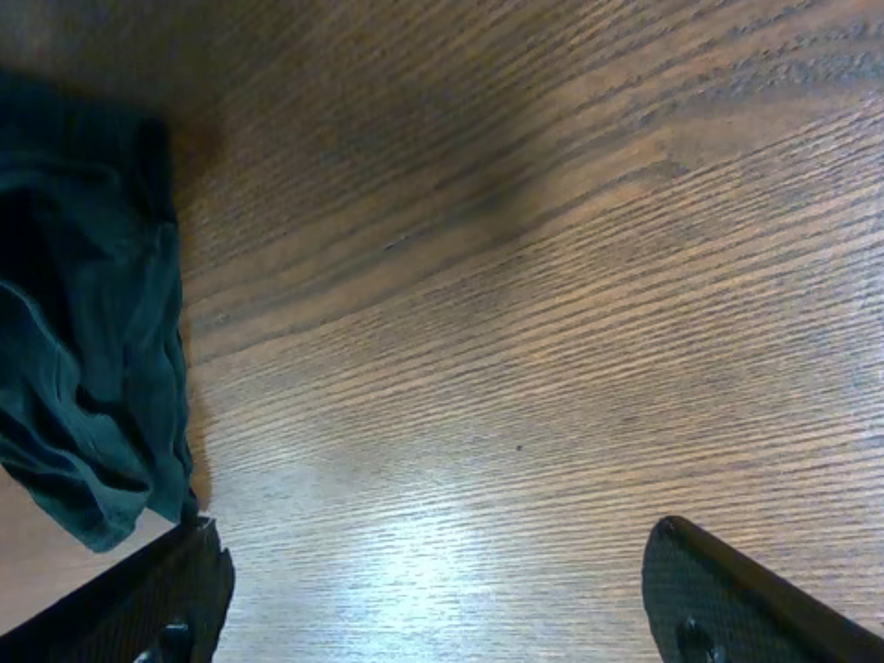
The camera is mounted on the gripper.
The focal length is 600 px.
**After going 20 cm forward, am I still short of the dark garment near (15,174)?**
no

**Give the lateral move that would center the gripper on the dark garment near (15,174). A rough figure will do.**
12 cm to the left

